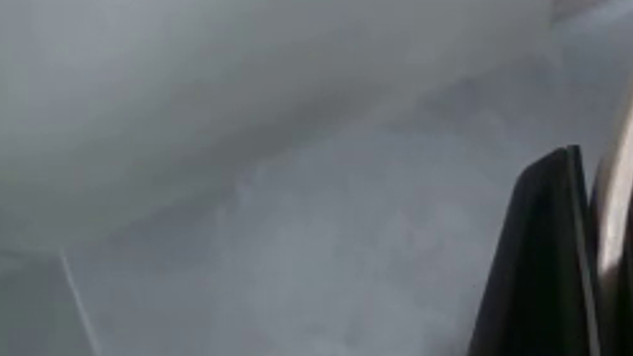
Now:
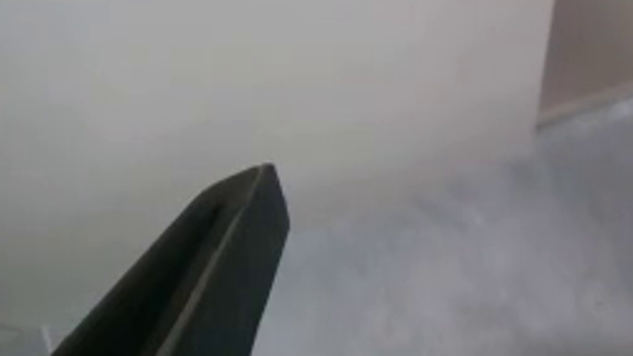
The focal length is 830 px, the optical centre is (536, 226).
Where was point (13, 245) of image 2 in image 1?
[13, 171]
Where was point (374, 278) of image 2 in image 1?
[391, 186]
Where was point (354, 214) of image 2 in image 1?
[365, 122]
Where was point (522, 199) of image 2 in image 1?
[539, 98]
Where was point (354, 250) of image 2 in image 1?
[368, 158]
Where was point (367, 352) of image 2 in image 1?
[388, 262]
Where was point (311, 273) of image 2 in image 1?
[325, 184]
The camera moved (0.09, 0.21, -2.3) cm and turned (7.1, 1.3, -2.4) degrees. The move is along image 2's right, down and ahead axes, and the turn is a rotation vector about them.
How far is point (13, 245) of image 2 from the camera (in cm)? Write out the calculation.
Match in image 1: (13, 171)
Lens distortion: too large to triangulate
Depth by eye ≈ 45.2 cm
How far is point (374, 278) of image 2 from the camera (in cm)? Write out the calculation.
Match in image 1: (391, 186)
Lens distortion: small
Without the rotation = (391, 186) rotated by (-7.1, -1.3, 2.4) degrees = (371, 283)
Disparity in y = 283 - 278 = 5 px, too small to triangulate
Depth by eye ≈ 71.1 cm
